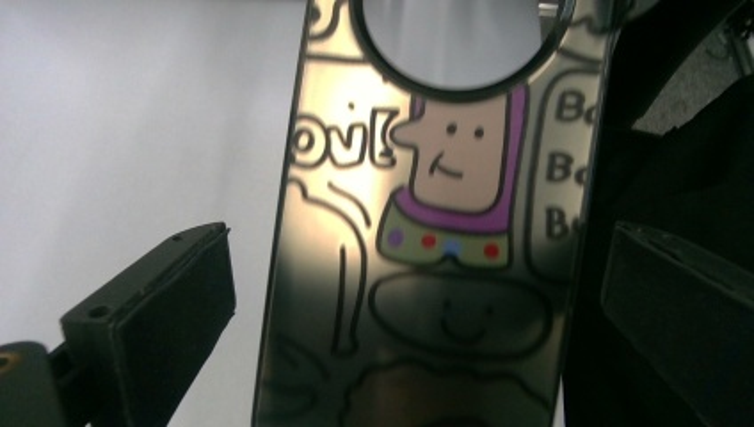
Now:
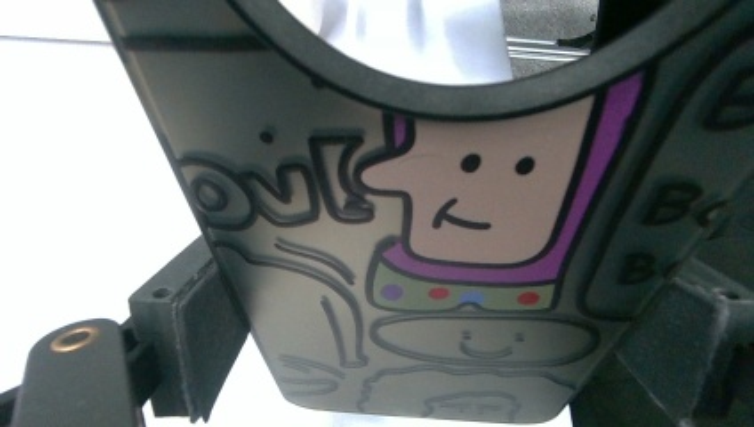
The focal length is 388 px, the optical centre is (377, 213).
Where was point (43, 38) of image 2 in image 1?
out of view
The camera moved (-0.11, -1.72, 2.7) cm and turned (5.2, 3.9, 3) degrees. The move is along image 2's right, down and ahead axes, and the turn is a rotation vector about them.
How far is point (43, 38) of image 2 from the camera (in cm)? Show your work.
In image 1: out of view, so can't triangulate
Depth ~ 22.9 cm
